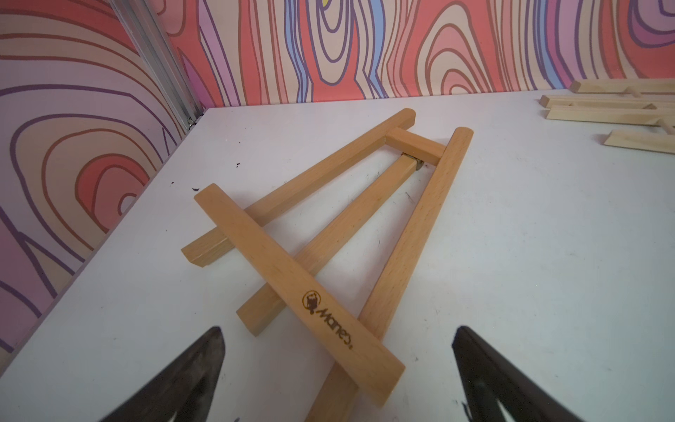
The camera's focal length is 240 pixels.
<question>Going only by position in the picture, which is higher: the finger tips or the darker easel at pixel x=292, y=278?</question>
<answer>The darker easel at pixel x=292, y=278 is higher in the picture.</answer>
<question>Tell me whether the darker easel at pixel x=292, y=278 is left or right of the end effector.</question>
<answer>Left, I think.</answer>
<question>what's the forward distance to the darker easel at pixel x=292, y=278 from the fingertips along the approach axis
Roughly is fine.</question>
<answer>Roughly 5 cm.</answer>
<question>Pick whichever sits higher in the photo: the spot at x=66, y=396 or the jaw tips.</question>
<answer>In the photo, the jaw tips appear higher than the spot at x=66, y=396.</answer>
